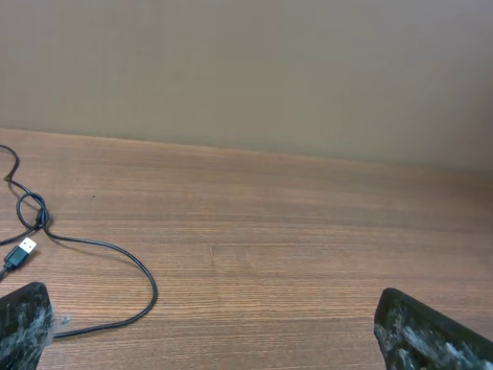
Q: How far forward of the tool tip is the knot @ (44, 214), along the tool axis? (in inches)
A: Approx. 10.1 inches.
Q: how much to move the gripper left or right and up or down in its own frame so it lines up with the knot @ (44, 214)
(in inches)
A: The in-plane displacement from the gripper axis to the knot @ (44, 214) amounts to 7.8 inches to the left and 5.1 inches down.
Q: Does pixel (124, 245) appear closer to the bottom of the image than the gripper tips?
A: No.
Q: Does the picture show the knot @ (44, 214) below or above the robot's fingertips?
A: The knot @ (44, 214) appears above the robot's fingertips in the picture.
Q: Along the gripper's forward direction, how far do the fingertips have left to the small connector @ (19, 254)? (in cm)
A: 18.5 centimeters in the pointing direction.
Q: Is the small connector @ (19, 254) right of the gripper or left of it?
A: Left, I think.
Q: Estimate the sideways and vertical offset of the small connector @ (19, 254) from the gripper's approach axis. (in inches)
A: It's 7.4 inches to the left and 5.1 inches down.
